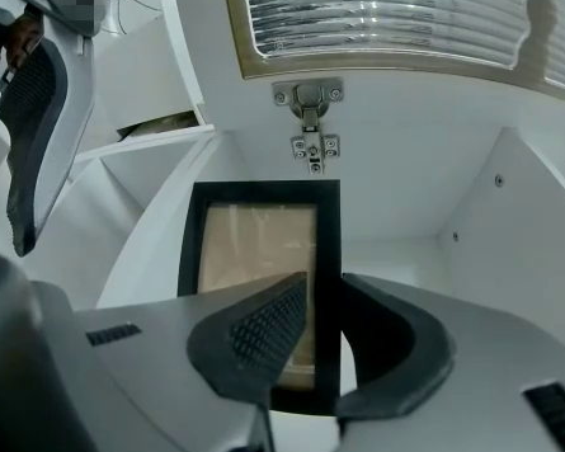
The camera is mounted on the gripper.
**Question:** What's the distance from my viewpoint to the metal hinge at (311, 135)? A rough figure will do. Spell it out.
**Answer:** six inches

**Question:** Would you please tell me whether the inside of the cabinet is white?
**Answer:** Yes, the inside of the cabinet is white.

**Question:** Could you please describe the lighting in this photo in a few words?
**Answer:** Fairly bright, with soft shadows

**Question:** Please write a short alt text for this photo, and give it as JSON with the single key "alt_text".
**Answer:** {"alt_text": "A gripper's jaws at a dark-framed rectangular object inside a white cabinet"}

**Question:** i need the depth for the surface at (229, 163)
A rough figure will do. Spell it out.
**Answer:** eight inches

